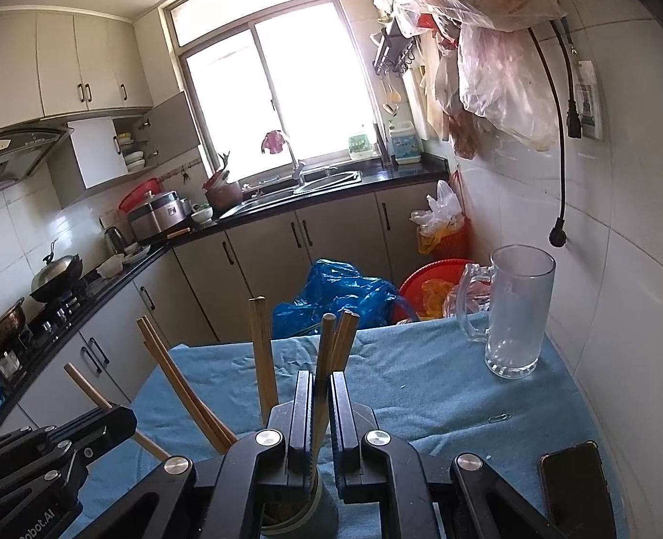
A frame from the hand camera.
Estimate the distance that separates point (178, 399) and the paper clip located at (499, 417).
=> Estimated: 18.7 in.
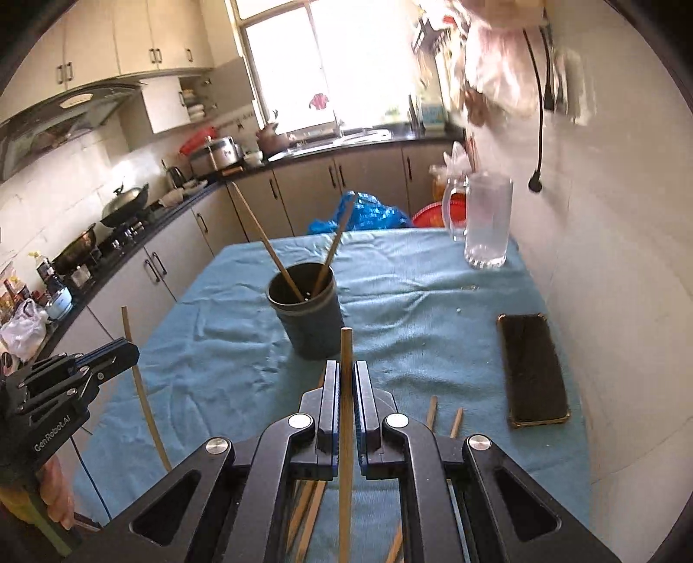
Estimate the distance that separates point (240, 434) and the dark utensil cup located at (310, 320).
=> Estimated: 6.4 in.
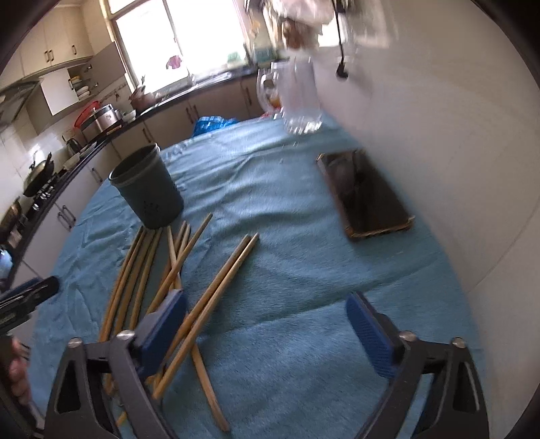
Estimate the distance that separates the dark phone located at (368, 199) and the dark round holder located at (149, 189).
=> Estimated: 10.6 in.
